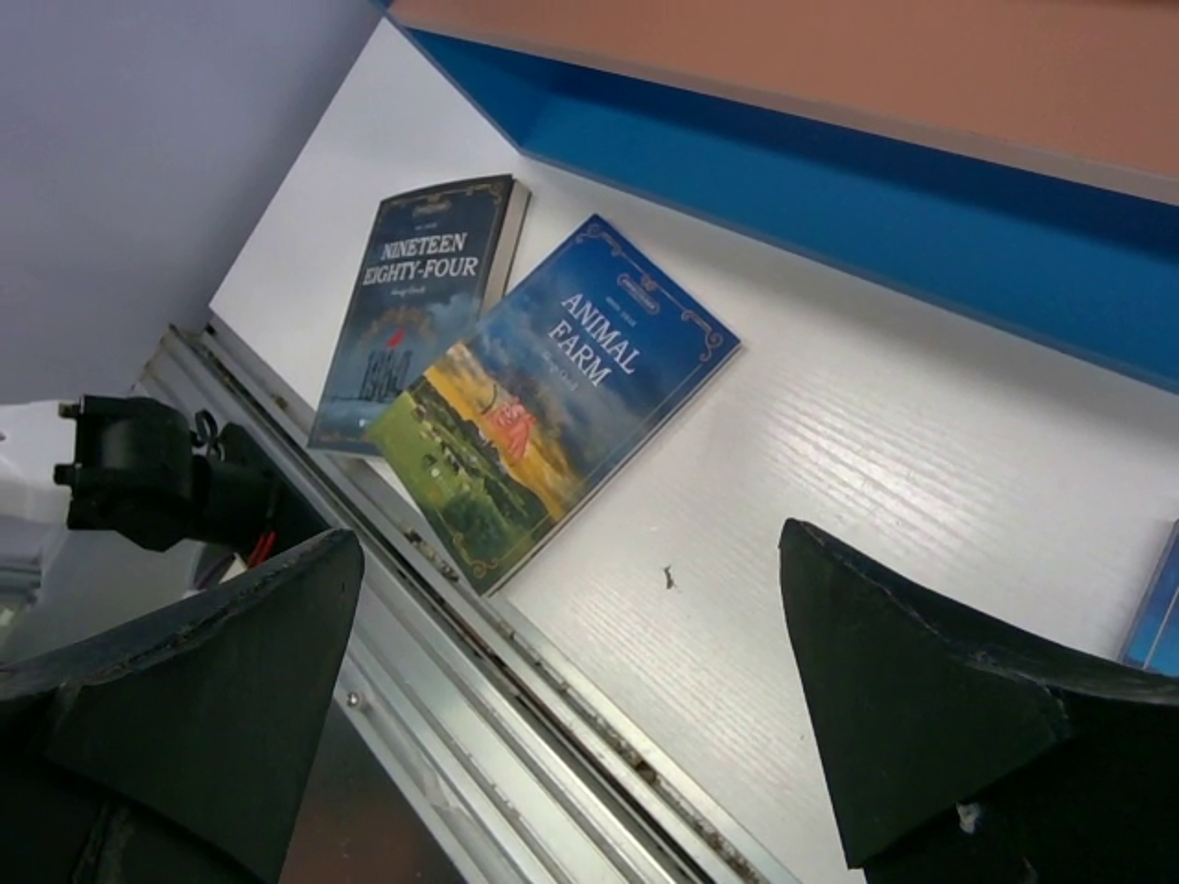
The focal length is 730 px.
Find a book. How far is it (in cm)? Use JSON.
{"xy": [529, 413], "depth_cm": 43.9}
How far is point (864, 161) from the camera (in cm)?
37.9
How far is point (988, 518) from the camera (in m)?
0.314
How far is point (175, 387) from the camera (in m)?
0.688
